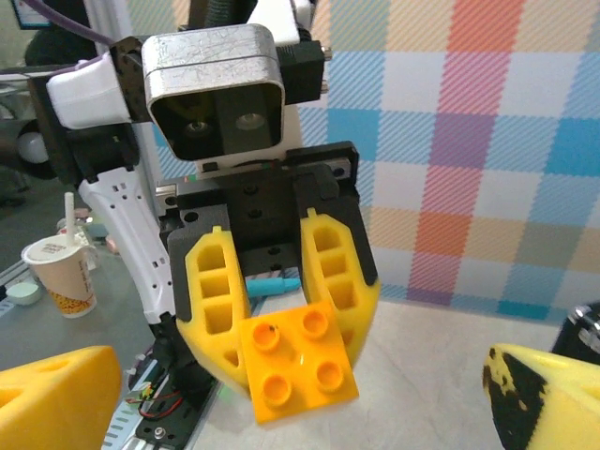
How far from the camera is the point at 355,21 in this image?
534mm

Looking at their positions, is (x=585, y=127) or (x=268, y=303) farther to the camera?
(x=268, y=303)

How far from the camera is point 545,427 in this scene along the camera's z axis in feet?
0.24

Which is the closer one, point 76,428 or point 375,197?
point 76,428

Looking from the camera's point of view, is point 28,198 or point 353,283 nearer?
point 353,283

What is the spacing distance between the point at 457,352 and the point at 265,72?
60.2 centimetres

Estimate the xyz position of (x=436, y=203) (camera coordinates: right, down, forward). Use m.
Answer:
(0.247, -0.039, 0.646)

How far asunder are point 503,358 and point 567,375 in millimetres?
14

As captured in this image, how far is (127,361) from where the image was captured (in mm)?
592

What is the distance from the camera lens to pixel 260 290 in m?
0.69

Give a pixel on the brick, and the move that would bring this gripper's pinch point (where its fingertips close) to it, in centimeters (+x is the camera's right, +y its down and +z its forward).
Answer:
(300, 360), offset (0.0, 0.7, 2.2)

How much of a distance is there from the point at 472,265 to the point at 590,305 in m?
0.32

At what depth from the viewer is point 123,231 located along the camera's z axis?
0.44 meters

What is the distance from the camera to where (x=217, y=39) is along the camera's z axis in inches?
4.38

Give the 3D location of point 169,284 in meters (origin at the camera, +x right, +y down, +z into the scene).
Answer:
(-0.160, 0.074, 0.465)

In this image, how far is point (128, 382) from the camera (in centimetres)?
55.2

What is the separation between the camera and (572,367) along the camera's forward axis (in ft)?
0.25

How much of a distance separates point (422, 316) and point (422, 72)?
0.41 metres
